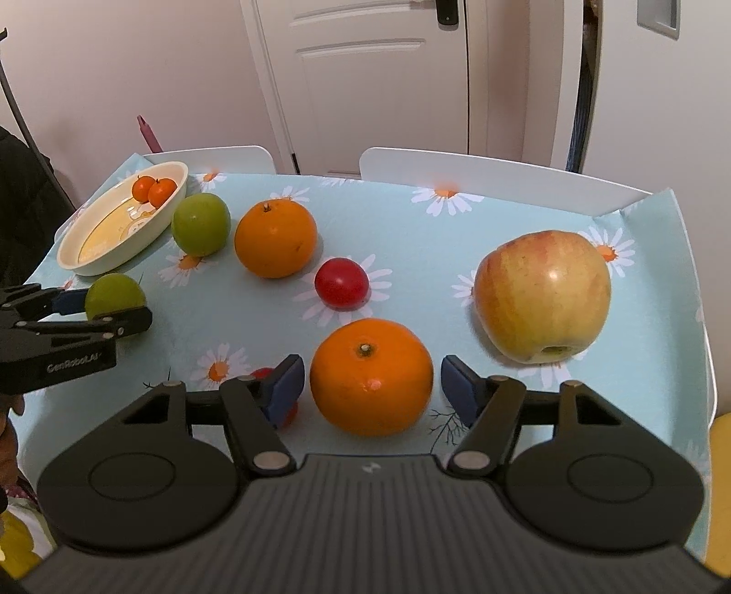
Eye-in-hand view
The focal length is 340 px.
**Question:** what depth is the spot at [415, 314] at
Reply in plain English.
**Answer:** Measured from the camera, the spot at [415, 314] is 207 mm away.

**Question:** Give the depth of the spot at [156, 332] relative to the camera. Reply in plain English.
**Answer:** The camera sees the spot at [156, 332] at a depth of 221 mm.

**Question:** Tell me if the spot at [318, 434] is nearer to the camera than 400 mm.
**Answer:** yes

